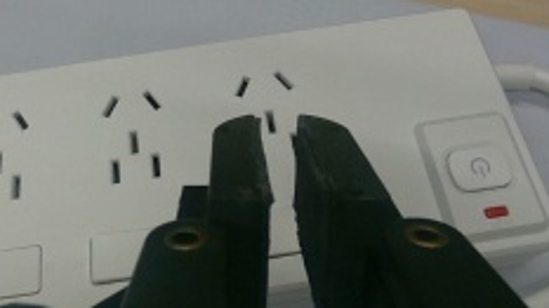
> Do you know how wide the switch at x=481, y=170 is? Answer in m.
0.012 metres
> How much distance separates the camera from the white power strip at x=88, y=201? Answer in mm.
155 millimetres
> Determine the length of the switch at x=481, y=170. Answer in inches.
0.7 inches
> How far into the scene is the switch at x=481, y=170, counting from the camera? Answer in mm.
150 millimetres
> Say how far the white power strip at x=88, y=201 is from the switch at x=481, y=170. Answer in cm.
11.7 centimetres
